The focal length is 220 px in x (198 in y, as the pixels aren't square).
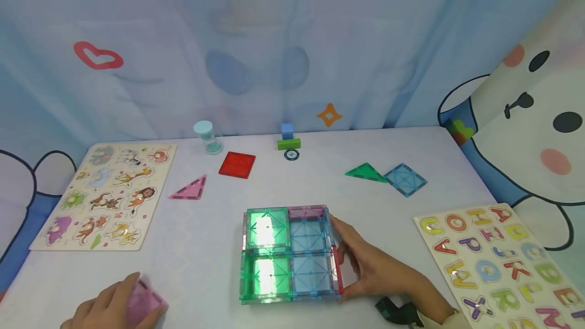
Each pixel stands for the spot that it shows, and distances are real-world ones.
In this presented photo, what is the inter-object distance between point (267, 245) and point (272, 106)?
14.22 inches

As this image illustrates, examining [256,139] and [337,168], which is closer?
[337,168]

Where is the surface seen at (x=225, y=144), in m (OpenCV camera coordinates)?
(-0.162, -0.059, 0.600)

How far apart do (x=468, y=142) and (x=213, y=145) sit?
66.1 centimetres

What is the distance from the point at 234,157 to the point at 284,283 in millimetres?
338

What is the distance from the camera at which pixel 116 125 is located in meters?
0.560

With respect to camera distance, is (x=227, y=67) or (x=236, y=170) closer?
(x=227, y=67)

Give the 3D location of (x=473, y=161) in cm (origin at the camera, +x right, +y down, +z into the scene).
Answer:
(47.0, -0.8, 54.5)

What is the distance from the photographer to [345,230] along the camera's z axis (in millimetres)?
393

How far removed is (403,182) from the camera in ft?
1.689

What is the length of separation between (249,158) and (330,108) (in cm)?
25.2

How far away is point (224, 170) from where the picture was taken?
0.547 metres

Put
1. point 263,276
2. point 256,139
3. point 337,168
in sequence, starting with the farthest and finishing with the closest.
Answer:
point 256,139
point 337,168
point 263,276

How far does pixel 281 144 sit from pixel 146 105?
1.094 feet

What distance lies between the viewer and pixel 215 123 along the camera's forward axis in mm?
579

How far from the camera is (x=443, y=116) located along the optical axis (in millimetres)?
632

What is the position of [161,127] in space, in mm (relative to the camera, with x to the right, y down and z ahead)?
(-323, -106, 571)

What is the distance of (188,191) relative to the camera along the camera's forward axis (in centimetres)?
51.3

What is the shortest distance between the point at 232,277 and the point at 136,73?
1.586ft

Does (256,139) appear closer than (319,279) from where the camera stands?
No

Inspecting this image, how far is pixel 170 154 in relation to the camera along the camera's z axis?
0.579 metres

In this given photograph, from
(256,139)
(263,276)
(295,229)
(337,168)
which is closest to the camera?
(263,276)

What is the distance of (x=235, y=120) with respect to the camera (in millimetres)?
581
